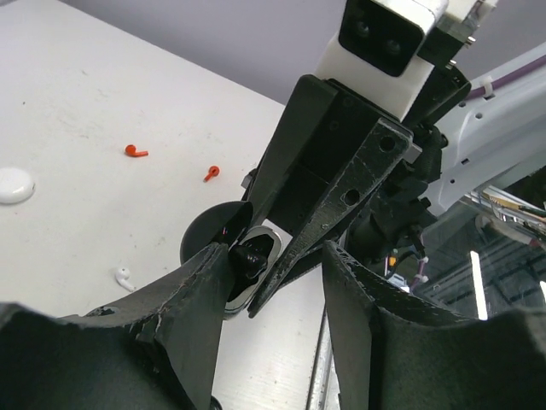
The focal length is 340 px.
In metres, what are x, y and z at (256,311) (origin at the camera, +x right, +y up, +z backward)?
(-0.008, -0.051, -0.167)

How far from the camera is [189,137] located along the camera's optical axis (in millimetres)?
560

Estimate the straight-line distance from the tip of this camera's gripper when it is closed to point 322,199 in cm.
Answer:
4.5

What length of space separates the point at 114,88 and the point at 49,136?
0.488ft

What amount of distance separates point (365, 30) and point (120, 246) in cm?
36.9

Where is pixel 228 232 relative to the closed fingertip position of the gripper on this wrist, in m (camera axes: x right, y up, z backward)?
(-0.021, 0.007, -0.003)

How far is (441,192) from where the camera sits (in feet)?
1.326

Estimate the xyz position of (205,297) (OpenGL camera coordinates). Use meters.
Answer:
(-0.021, -0.028, -0.105)

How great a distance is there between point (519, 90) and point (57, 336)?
0.374m

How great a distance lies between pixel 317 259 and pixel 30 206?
1.248 feet

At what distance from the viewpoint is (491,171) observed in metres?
0.386

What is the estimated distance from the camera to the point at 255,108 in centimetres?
65.9

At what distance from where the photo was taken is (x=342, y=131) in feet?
0.629

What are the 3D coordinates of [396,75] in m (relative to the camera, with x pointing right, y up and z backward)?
(0.066, 0.071, -0.178)

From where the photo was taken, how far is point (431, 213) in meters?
0.416

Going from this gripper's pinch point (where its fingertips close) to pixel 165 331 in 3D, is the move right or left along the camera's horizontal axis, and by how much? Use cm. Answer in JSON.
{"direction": "left", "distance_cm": 2.3}

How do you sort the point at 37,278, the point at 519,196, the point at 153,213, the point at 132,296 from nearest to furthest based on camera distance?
the point at 132,296, the point at 37,278, the point at 153,213, the point at 519,196

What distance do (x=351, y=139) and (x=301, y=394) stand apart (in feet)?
1.045

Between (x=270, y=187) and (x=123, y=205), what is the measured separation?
1.095 ft

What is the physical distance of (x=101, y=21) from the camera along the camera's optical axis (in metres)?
0.664

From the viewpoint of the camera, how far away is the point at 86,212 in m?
0.426

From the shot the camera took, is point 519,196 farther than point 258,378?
Yes

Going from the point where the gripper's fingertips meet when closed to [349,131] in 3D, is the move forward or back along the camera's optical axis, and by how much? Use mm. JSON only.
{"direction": "forward", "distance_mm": 41}

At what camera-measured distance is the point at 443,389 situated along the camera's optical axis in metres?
0.046

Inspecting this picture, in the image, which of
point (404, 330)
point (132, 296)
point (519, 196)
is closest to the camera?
point (404, 330)

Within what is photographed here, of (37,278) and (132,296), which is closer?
(132,296)

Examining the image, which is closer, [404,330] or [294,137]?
[404,330]
